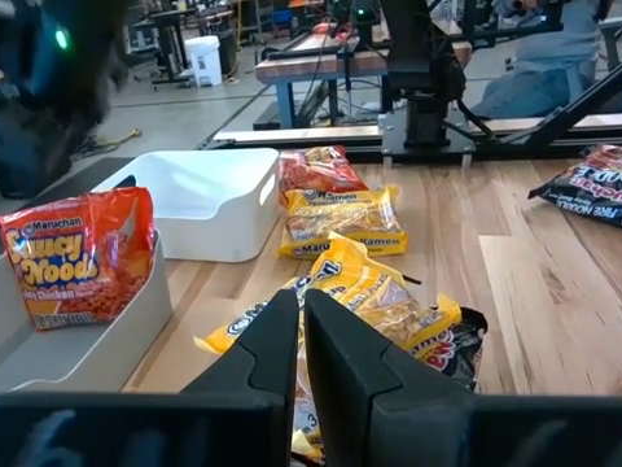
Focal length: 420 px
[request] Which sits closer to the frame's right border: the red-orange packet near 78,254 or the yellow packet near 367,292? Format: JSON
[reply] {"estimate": "the yellow packet"}
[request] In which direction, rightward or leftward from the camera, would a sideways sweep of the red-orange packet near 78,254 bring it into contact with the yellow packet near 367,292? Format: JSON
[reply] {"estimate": "rightward"}
